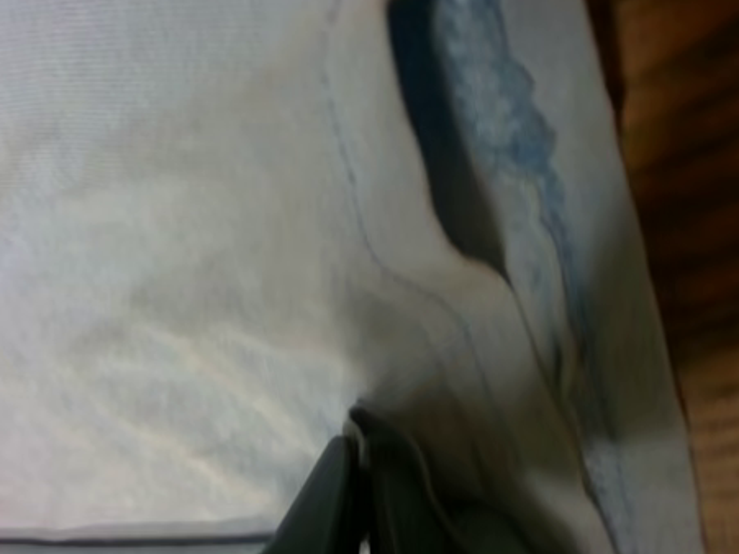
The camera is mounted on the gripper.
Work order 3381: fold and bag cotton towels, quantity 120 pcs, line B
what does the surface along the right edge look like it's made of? It looks like brown wood with a visible grain.
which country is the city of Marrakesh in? Morocco
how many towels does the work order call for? It calls for 120 pcs.
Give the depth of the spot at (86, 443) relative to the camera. 5.7in
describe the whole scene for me A pale, wrinkled piece of fabric with stitched seams fills most of the view, with blue areas showing along a fold on the right. A dark object pokes in at the bottom, probably part of the gripper. A brown wood-like surface shows at the right edge, and the image is a bit blurry.
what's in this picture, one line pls A blurry close-up of pale stitched fabric with some blue areas, lying on a brown wood-like surface.
